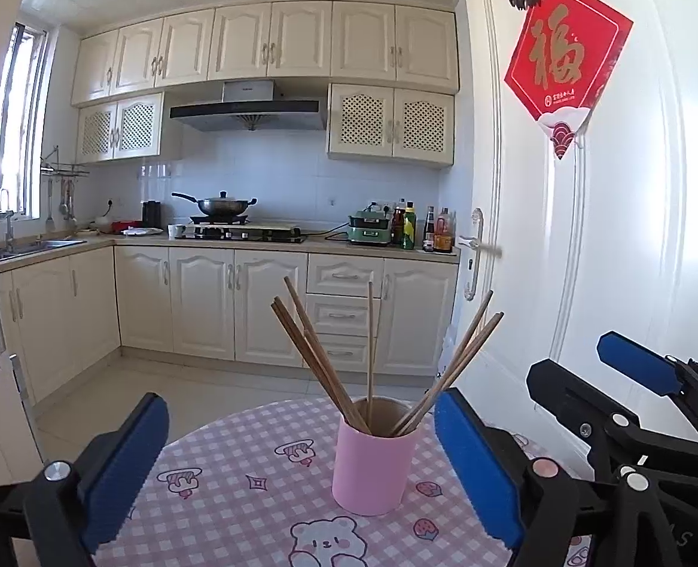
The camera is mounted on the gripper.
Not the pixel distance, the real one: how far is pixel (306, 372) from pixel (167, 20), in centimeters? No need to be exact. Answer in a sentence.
The Euclidean distance from pixel (306, 372) to pixel (167, 20) measures 244 cm.

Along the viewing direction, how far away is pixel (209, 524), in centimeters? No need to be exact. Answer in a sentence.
In this image, the depth of pixel (209, 524) is roughly 29 cm.

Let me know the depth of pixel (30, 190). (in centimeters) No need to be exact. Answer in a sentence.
The distance between the lens and pixel (30, 190) is 165 cm.

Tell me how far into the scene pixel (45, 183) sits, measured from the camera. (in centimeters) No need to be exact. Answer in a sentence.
Measured from the camera, pixel (45, 183) is 175 cm away.

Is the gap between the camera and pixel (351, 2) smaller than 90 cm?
no

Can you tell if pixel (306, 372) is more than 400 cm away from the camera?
no

